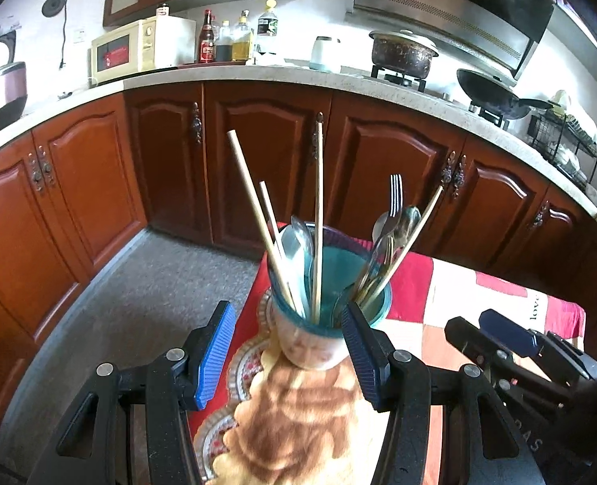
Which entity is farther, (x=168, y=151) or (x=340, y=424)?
(x=168, y=151)

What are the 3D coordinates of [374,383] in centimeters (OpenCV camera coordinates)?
(2.6, 4.7, 7.1)

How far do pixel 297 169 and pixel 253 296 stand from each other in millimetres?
508

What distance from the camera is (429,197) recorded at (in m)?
0.69

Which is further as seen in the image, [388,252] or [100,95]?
[100,95]

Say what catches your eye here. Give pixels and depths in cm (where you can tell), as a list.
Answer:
- fork (396, 199): 24.0 cm
- microwave (141, 49)
- pot (403, 53): 57.3 cm

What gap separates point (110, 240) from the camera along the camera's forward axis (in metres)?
0.86

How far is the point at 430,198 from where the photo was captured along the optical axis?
0.70 m

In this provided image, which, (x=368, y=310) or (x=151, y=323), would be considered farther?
(x=151, y=323)

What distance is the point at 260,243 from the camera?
99.3cm

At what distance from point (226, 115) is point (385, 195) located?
0.56 metres

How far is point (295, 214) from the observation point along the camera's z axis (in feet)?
2.83

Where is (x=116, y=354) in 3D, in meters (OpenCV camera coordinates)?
(-0.659, 0.407, 0.658)

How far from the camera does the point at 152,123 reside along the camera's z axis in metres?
0.74

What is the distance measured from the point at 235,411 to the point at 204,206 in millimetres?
843

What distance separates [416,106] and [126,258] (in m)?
1.30

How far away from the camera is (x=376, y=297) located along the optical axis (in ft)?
0.77

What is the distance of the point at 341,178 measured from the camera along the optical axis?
741 millimetres
